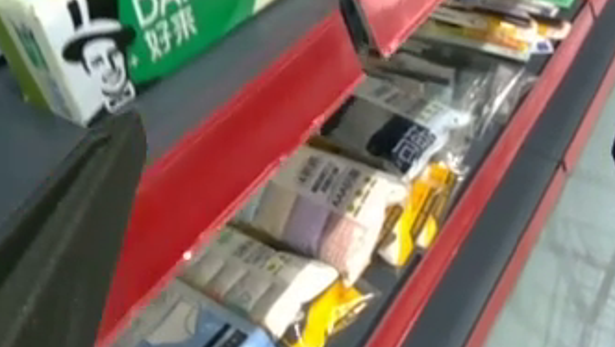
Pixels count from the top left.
The distance separating the spot at (512, 0) and the shelf seen at (245, 123) is roughly 952 mm.
Between the spot at (343, 316) and the shelf seen at (245, 123), the nearer to the camera turns out to be the shelf seen at (245, 123).
The camera is separated from the spot at (521, 199) by 1248 mm.
The spot at (189, 193) lies at roughly 245 mm from the camera.
Measured in 3D, the distance from the spot at (139, 62) to the spot at (521, 199) is 1123 mm.
A string stretched from the spot at (76, 77) to the spot at (343, 316) would measure 477 mm.
